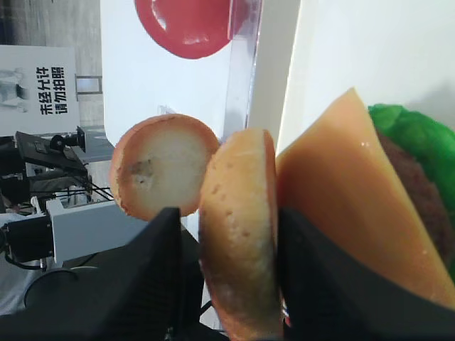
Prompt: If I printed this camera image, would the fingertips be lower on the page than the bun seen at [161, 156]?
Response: Yes.

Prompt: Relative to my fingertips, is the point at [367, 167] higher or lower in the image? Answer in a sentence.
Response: The point at [367, 167] is higher in the image.

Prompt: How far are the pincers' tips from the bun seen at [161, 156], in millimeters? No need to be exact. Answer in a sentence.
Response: Measured from the fingertips, the bun seen at [161, 156] is 171 millimeters away.

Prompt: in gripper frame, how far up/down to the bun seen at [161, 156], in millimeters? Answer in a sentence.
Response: The TCP, moving up or down in the gripper's own frame to center on the bun seen at [161, 156], needs to go 33 millimeters down.

